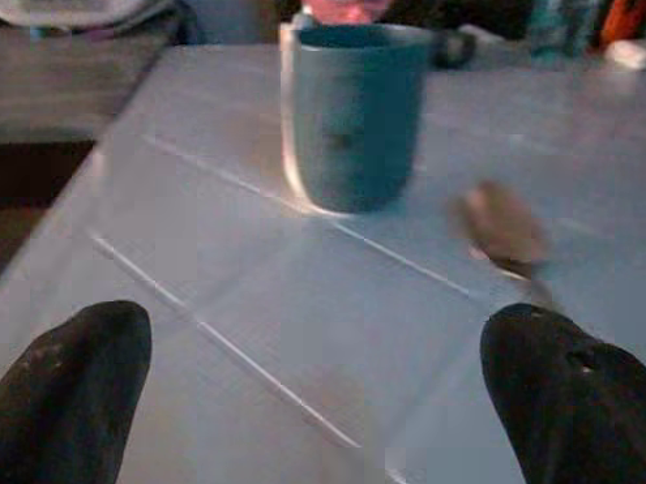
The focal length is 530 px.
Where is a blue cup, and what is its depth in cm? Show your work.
Pixel: (368, 163)
Edges: (290, 115), (418, 121)
Size in pixels = sqrt((418 - 290)**2 + (121 - 115)**2) = 128 px
True size ~ 6.9 cm
Depth = focal length * true size / size in pixels = 530 * 6.9 / 128 = 28.6 cm
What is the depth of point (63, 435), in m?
0.066
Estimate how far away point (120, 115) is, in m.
0.525
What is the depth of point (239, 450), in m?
0.193
